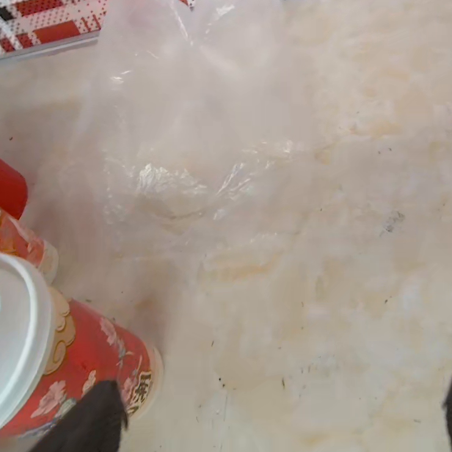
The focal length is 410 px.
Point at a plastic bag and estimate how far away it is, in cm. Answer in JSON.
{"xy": [196, 109], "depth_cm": 47.8}
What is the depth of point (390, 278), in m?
0.343
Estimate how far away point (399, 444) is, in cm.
28.8
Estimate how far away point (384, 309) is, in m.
0.332
